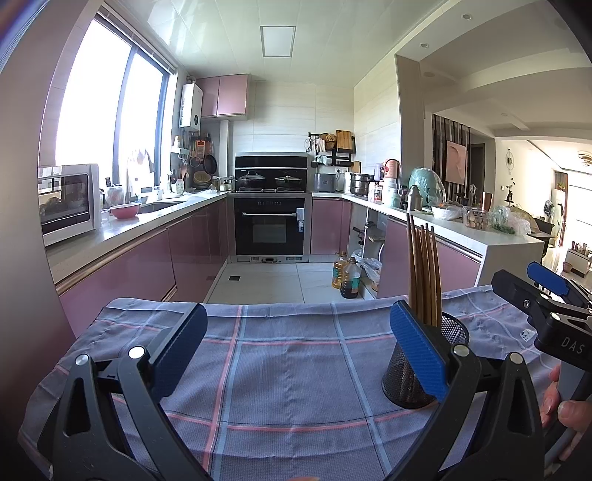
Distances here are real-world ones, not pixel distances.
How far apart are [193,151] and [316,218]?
5.364ft

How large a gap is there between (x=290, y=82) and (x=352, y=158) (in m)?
1.313

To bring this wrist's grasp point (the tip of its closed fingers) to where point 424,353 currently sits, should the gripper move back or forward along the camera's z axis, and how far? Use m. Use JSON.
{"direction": "back", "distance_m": 0.058}

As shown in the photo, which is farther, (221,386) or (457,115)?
(457,115)

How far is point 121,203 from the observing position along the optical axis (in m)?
1.084

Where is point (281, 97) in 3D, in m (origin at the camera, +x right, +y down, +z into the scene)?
(-0.209, -1.821, 2.500)

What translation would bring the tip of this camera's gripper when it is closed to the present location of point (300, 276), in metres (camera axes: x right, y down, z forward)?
(0.025, 0.328, 2.075)

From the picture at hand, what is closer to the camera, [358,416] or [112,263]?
[358,416]

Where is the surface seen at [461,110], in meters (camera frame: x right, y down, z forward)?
(2.525, -1.996, 2.404)

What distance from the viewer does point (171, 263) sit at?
3.301 ft

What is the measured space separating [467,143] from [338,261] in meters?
3.297

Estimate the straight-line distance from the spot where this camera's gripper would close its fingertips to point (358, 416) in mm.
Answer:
187

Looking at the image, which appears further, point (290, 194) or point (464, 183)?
point (464, 183)

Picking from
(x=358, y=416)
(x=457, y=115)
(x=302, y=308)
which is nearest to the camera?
(x=358, y=416)

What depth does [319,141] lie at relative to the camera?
2641 millimetres

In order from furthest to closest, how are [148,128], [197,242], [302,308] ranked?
[148,128] → [197,242] → [302,308]

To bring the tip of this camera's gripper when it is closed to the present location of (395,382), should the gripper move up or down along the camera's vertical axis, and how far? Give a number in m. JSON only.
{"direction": "down", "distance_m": 0.133}

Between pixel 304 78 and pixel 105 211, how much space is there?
8.669 feet

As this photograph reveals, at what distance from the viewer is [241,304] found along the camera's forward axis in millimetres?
1682

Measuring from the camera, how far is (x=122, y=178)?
4.093 feet

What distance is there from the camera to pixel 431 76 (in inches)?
69.37

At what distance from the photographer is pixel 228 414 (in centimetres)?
18.6

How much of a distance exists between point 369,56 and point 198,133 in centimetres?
209.8

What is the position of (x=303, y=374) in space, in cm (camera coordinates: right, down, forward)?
(0.8, 17.5, 25.8)

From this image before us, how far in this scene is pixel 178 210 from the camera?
3.584 feet

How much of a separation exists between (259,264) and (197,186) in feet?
3.861

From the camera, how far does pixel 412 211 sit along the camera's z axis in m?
1.252
